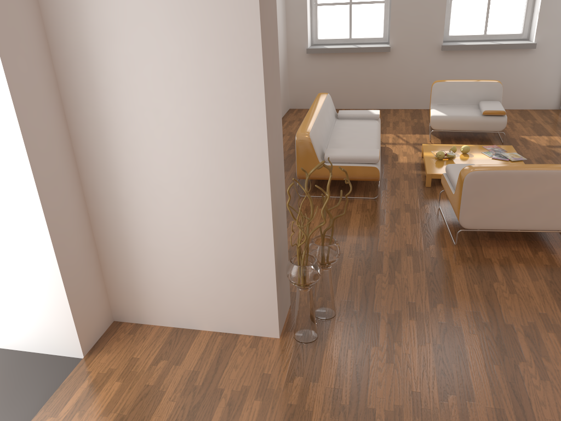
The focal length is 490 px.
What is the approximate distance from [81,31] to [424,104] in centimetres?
652

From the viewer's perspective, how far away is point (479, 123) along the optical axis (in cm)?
609

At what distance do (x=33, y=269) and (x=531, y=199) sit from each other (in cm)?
338

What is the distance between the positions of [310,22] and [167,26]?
626cm

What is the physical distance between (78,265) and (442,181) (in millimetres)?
3125

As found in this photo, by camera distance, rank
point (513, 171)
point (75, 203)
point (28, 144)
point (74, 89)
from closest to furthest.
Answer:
point (28, 144)
point (74, 89)
point (75, 203)
point (513, 171)

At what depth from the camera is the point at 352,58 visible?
789 cm

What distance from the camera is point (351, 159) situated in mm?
4701

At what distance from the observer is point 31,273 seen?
8.85ft

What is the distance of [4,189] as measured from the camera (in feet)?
8.16

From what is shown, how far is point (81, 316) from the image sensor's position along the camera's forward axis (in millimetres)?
2860

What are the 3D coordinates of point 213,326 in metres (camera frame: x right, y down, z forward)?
(-0.42, 0.73, 3.04)

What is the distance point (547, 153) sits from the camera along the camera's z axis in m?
5.74

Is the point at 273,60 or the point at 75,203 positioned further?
the point at 75,203

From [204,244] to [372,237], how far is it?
1.77 meters

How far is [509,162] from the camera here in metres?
5.11

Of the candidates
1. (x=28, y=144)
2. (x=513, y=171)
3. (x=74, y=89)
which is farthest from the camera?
(x=513, y=171)

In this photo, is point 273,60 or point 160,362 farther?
point 160,362

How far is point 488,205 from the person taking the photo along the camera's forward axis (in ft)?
12.0

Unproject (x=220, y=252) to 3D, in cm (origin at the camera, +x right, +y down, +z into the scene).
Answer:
(-35, 24, 279)

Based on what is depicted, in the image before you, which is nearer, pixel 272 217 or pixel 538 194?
pixel 272 217

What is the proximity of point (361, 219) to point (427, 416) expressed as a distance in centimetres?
221

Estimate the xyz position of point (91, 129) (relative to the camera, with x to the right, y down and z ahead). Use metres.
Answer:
(-1.03, -0.44, 2.63)
